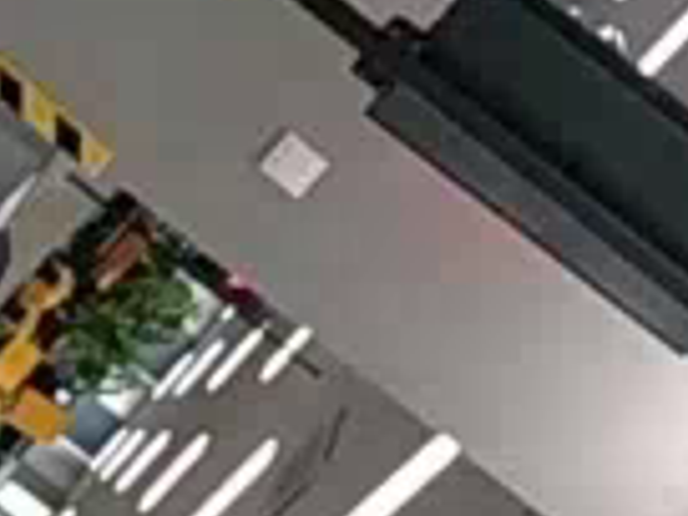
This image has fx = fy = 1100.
From where the camera stands, is the surface at (43, 98) or the surface at (564, 48) closer?
A: the surface at (43, 98)
B: the surface at (564, 48)
=> B: the surface at (564, 48)
The surface at (361, 118) and the surface at (564, 48): distance?
A: 1 foot
B: 3 feet
C: 2 feet
=> B: 3 feet
what depth is the surface at (361, 118) at
A: 8 feet
B: 54 feet
C: 15 feet
D: 29 feet
=> A: 8 feet
The surface at (159, 194) from the surface at (528, 316), distance?
A: 3 feet
B: 6 feet
=> A: 3 feet
Work out how far the surface at (159, 194) is from the camera's viewpoint.
A: 9 feet
B: 16 feet
=> A: 9 feet
Estimate the camera's range to the surface at (528, 316).
A: 40 feet
B: 19 feet
C: 86 feet
D: 9 feet
=> D: 9 feet
What's the z-distance of the surface at (321, 301) from the camera?
A: 15 feet
B: 9 feet
=> B: 9 feet
In this picture, how far from the camera is the surface at (280, 17)?
A: 4 feet
B: 8 feet
=> B: 8 feet
